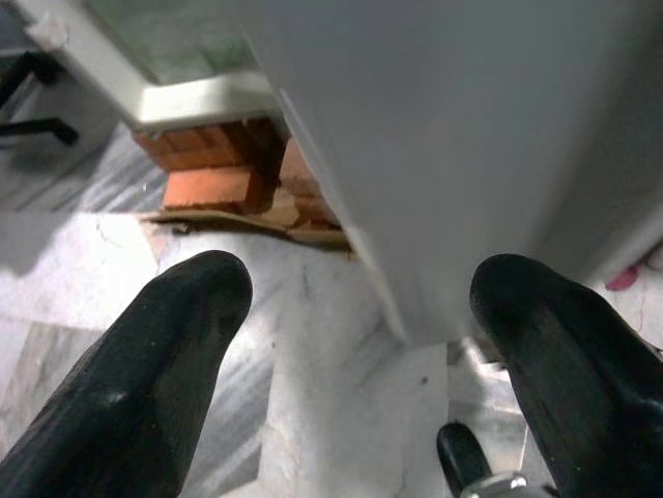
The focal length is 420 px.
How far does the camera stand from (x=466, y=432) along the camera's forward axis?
0.66 meters

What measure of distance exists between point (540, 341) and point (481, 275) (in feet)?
0.09

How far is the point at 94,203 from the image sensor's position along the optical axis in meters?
1.05

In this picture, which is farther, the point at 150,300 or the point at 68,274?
the point at 68,274

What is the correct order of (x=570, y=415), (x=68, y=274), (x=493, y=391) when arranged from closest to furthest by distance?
(x=570, y=415) < (x=493, y=391) < (x=68, y=274)

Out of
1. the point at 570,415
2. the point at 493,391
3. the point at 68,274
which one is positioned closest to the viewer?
the point at 570,415

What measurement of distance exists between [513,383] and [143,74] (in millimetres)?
885

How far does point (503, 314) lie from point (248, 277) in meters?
0.06

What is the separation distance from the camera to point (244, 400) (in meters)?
0.79

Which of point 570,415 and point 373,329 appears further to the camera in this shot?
point 373,329

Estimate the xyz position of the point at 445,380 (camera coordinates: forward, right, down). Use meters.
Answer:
(0.711, 0.190, 0.224)

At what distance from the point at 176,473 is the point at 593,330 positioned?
71mm

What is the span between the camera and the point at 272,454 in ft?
2.42

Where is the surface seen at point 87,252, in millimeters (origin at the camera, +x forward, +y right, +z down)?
(1003, -588, 11)

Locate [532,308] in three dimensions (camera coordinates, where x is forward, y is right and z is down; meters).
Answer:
(0.078, 0.037, 0.011)

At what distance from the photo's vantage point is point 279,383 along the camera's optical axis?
783 mm

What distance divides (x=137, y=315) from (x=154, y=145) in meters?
0.89

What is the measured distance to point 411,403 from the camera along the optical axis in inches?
28.00

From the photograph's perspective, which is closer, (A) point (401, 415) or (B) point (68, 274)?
(A) point (401, 415)

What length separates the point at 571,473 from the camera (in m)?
0.07

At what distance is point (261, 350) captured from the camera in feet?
2.68

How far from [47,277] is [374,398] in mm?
830

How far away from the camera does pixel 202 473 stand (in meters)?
0.76
